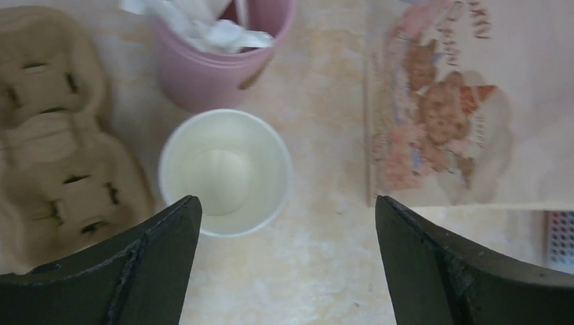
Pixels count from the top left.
So is the carrier at (42, 130) further from the camera than 10 cm, would you say? Return a boolean. Answer: True
From the camera, how far is the spot at (386, 72)? Reply in plain English. Answer: 38.4 cm from the camera.
I'm trying to tell which is farther from the camera, the spot at (368, 233) or the spot at (175, 90). Reply in plain English. Answer: The spot at (368, 233).
i need the depth for the spot at (523, 62)
Reply in plain English. Answer: The spot at (523, 62) sits about 22.0 cm away.
